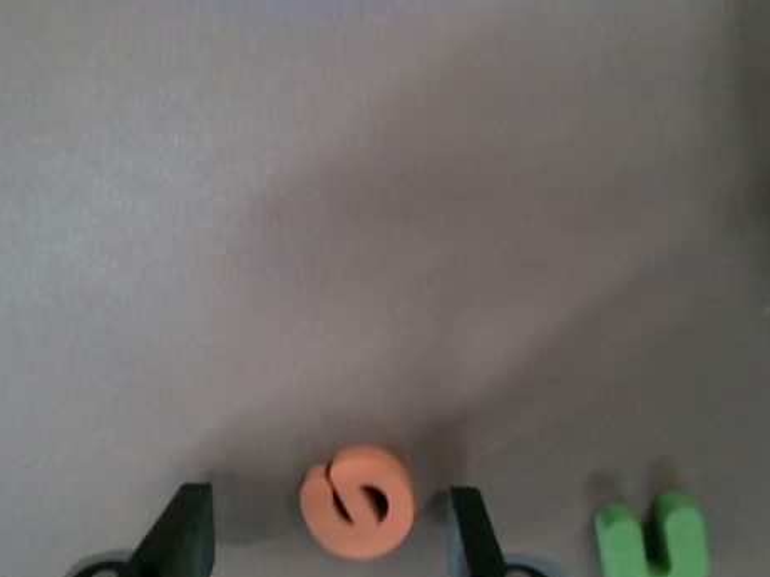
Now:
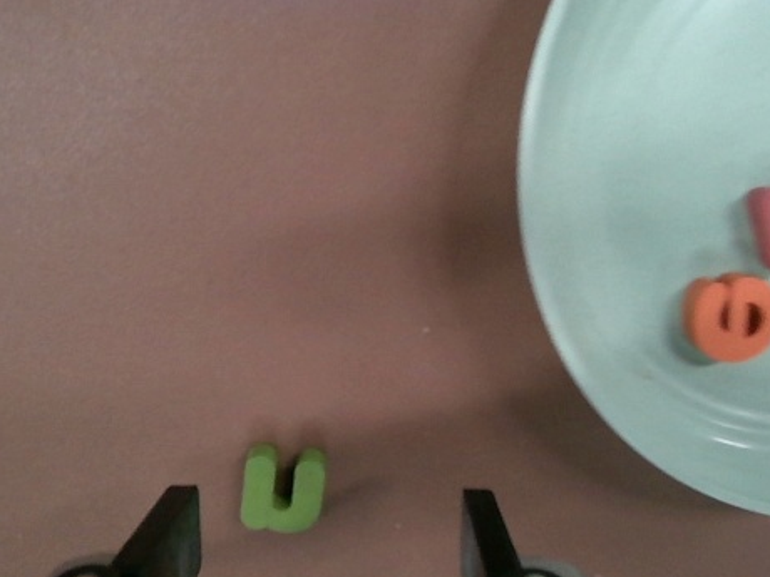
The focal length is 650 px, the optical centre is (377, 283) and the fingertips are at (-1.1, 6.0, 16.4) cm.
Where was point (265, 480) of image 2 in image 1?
[632, 549]
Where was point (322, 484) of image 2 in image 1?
[702, 532]
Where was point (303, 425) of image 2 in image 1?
[648, 467]
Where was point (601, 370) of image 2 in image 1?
out of view
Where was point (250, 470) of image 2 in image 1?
[607, 541]
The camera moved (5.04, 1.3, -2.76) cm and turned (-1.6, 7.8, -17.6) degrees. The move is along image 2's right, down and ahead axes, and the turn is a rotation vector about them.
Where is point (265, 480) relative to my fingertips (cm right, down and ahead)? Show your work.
Same point in image 1: (632, 549)
Lens distortion: small
With the camera's turn undone = (632, 549) rotated by (1.6, -7.8, 17.6) degrees = (450, 568)
Parallax in x = 450 - 265 = 185 px
Pixels from centre = 450 - 377 = 73 px
Depth = (focal length × move right - pixels from centre × move ahead) / parallax = (650 × 5.04 - 73 × (-2.76)) / 185 = (3276 - (-201.48)) / 185 = 3477.48 / 185 = 18.8 cm
Right of the camera = (x - centre x) × depth / focal length = (265 - 377) × 18.8 / 650 = -3.2 cm
Down from the camera = (y - centre y) × depth / focal length = (480 - 283) × 18.8 / 650 = 5.7 cm
From the fingertips = (right, down, depth) - fingertips = (-3.2, 5.7, 18.8) - (-1.1, 6.0, 16.4) = (-2.1, -0.3, 2.4) cm
Is that point where the fingertips would close? no
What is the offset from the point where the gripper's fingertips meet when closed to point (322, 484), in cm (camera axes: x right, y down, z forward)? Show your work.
Same point in image 1: (702, 532)
Lens distortion: small
With the camera's turn undone = (702, 532) rotated by (1.6, -7.8, 17.6) degrees = (516, 569)
Parallax in x = 516 - 322 = 194 px
Pixels from centre = 516 - 377 = 139 px
Depth = (focal length × move right - pixels from centre × move ahead) / parallax = (650 × 5.04 - 139 × (-2.76)) / 194 = (3276 - (-383.64)) / 194 = 3659.64 / 194 = 18.9 cm
Right of the camera = (x - centre x) × depth / focal length = (322 - 377) × 18.9 / 650 = -1.6 cm
Down from the camera = (y - centre y) × depth / focal length = (484 - 283) × 18.9 / 650 = 5.8 cm
From the fingertips = (right, down, depth) - fingertips = (-1.6, 5.8, 18.9) - (-1.1, 6.0, 16.4) = (-0.5, -0.2, 2.5) cm
Is that point where the fingertips would close? no
